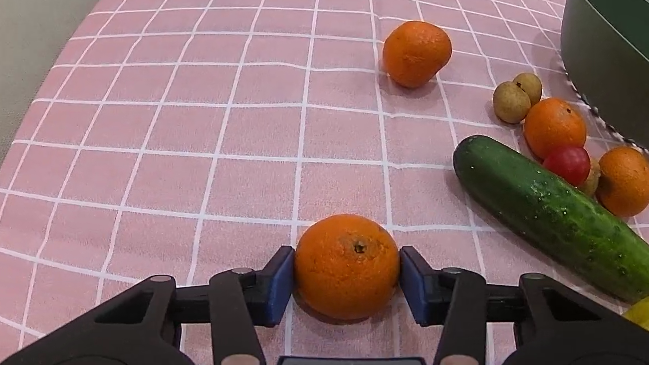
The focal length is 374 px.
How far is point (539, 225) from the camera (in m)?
0.174
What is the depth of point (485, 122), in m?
0.243
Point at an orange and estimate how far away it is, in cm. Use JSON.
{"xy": [346, 266], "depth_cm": 13.9}
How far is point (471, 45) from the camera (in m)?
0.297
